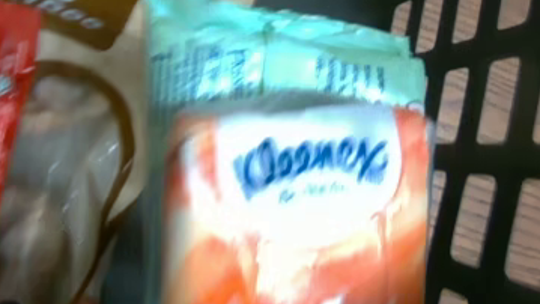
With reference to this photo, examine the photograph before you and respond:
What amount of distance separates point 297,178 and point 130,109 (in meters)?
0.123

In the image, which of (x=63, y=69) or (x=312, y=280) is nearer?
(x=312, y=280)

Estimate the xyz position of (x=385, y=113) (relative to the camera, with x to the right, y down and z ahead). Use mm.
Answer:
(23, -8, 97)

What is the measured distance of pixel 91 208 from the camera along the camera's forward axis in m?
0.195

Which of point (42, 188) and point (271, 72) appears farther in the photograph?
point (42, 188)

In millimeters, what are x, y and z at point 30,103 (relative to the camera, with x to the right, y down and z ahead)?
(-88, -18, 181)

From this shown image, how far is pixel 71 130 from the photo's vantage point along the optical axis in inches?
7.38

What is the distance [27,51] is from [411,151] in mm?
147

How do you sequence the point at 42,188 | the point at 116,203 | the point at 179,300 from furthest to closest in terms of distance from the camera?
the point at 116,203 > the point at 42,188 > the point at 179,300

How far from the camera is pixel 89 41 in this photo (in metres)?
0.189

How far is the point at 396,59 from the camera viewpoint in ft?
0.393

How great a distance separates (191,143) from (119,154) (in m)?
0.120

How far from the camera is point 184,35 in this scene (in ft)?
0.359

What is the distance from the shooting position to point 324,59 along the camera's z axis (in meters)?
0.112

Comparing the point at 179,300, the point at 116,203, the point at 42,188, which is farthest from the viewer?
the point at 116,203

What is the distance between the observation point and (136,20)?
0.653 feet

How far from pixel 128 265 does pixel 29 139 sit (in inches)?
2.70

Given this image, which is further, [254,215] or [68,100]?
[68,100]

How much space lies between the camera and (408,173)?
0.322 feet

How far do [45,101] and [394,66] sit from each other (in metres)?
0.131

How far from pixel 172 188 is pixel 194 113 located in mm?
15

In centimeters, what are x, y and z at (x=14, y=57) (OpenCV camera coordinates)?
(-9.2, -3.4, 17.8)

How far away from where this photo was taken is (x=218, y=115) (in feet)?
0.297
